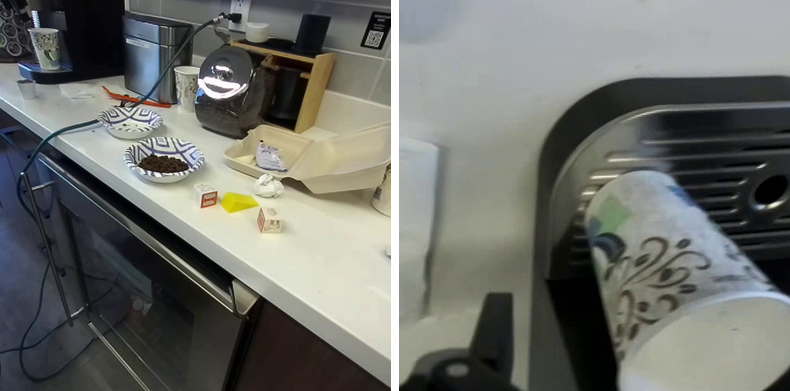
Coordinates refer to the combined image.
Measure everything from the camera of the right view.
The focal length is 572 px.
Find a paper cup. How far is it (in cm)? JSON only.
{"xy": [677, 286], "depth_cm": 24.3}
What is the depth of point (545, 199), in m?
0.34
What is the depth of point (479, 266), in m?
0.40
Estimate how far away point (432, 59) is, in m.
0.29
